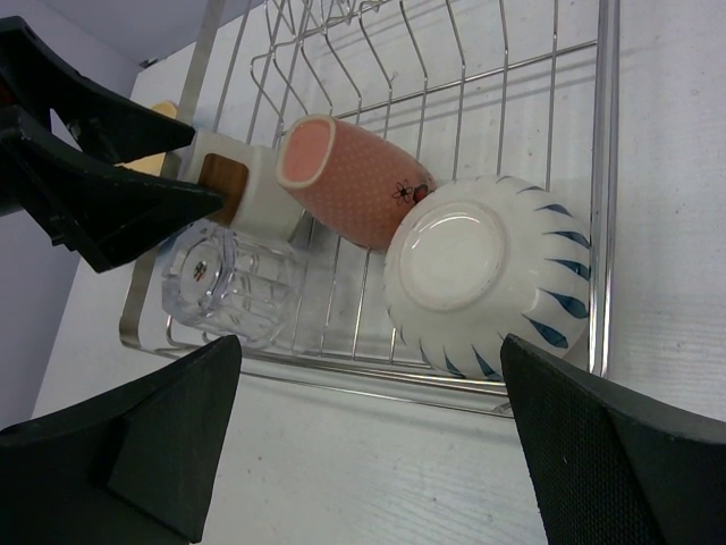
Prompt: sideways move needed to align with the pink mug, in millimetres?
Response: left: 8 millimeters

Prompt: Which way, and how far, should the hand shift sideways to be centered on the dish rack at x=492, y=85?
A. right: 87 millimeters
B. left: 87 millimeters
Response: A

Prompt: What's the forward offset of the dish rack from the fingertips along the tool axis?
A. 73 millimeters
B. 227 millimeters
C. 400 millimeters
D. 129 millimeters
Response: B

